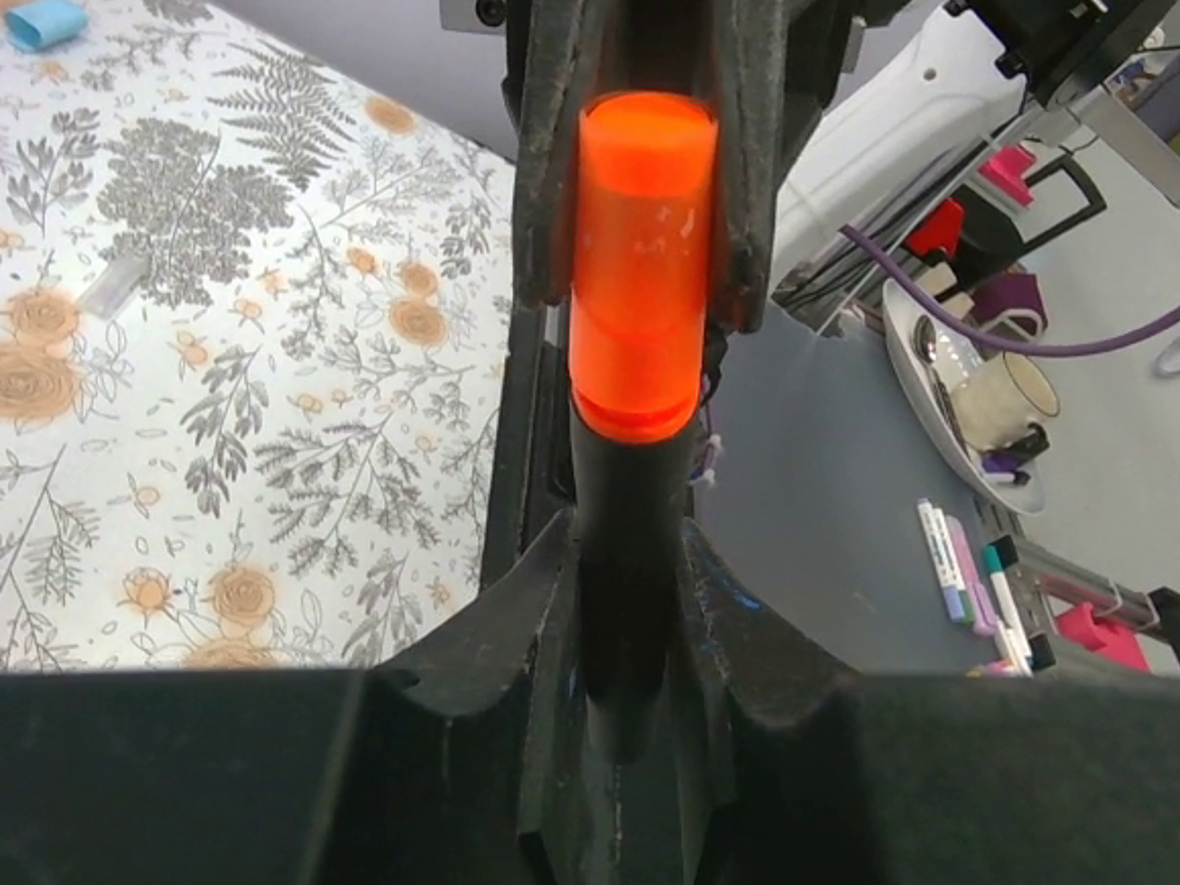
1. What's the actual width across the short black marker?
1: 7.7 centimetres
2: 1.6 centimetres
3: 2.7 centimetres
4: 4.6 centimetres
2
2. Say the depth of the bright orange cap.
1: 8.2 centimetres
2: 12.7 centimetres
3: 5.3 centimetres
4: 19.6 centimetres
1
